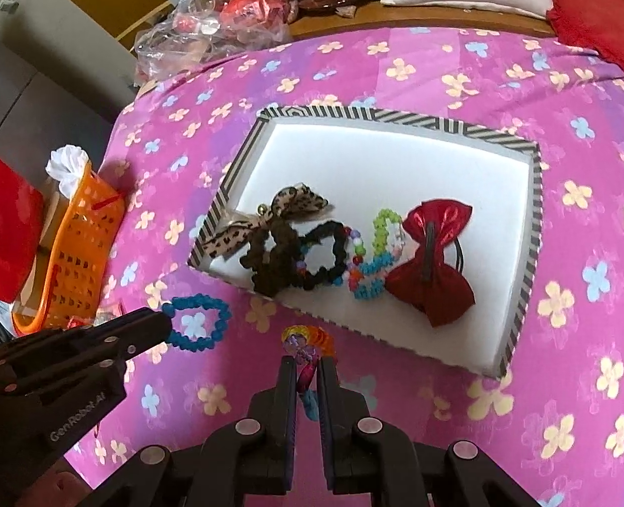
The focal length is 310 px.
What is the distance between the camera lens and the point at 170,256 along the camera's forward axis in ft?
1.291

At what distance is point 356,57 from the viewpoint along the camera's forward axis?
413mm

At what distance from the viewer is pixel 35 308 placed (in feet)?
1.081

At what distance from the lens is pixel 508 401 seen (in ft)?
0.655

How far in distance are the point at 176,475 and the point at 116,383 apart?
69mm

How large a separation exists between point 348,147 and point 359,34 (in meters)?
0.288

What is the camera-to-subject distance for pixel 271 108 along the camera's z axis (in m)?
0.364

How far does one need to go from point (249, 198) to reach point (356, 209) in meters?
0.134

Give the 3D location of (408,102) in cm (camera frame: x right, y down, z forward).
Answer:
(12.2, -19.4, 34.5)

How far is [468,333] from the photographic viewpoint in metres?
0.232

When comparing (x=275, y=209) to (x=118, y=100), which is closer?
(x=275, y=209)

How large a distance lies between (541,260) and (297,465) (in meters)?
0.302

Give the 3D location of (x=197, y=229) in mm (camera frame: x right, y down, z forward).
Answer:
(-152, -34, 390)

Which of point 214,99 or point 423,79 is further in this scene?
point 214,99

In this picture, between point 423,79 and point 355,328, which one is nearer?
point 355,328

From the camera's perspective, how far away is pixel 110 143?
0.559 meters

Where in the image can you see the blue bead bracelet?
[197, 323]

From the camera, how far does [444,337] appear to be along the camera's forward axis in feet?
0.785
